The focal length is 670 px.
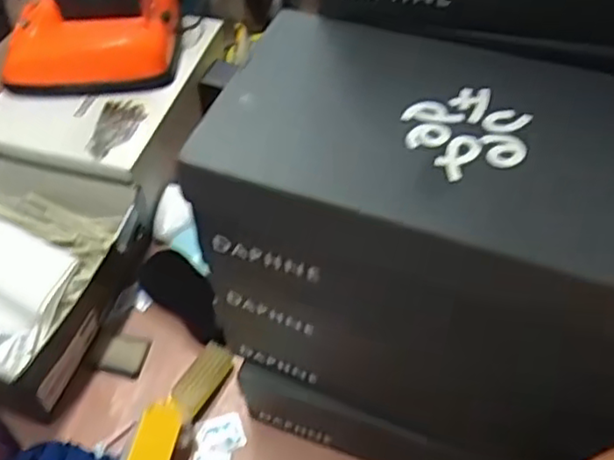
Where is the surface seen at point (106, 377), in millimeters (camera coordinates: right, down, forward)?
(-211, 154, 698)

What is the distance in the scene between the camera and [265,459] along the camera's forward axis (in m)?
0.656

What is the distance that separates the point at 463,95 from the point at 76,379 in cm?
49.1

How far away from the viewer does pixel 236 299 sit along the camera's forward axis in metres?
0.519

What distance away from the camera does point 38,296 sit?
71.5 cm

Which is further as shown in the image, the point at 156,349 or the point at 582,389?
the point at 156,349

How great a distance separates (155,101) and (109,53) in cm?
9.1

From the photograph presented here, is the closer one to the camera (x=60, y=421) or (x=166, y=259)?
(x=60, y=421)

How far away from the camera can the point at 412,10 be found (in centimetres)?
44.7

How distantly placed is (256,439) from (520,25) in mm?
446

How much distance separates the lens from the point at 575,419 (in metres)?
0.439

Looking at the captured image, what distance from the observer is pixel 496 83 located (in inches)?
16.22

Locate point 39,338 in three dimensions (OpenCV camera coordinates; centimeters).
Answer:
(-28.9, 11.7, 71.0)

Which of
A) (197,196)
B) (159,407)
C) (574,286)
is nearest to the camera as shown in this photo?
(574,286)

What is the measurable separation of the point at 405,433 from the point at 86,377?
331 mm

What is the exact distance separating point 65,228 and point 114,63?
21.5cm

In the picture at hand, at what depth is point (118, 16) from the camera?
765 millimetres

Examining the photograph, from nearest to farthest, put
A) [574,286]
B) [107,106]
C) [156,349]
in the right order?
[574,286] < [156,349] < [107,106]

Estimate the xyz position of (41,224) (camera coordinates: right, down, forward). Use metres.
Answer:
(-0.317, -0.006, 0.778)

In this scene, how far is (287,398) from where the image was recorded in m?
0.609

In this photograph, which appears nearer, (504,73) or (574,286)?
(574,286)

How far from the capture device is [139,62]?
80.8 centimetres

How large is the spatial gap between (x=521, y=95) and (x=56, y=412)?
1.736ft
